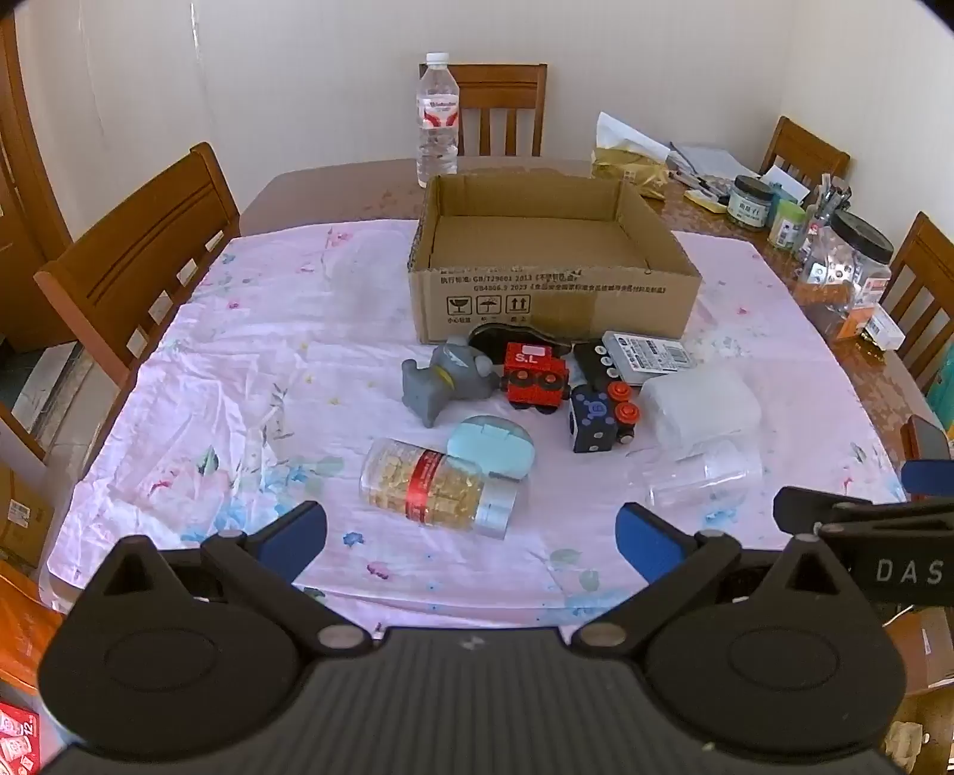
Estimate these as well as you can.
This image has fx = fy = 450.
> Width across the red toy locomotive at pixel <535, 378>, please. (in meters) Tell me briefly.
Around 0.05 meters, I'd say.
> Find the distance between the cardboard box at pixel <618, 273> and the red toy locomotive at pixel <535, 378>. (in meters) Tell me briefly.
approx 0.11 meters
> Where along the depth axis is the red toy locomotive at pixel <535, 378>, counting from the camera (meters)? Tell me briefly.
0.33 meters, roughly.
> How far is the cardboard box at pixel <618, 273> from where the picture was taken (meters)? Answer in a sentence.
I'd estimate 0.33 meters.
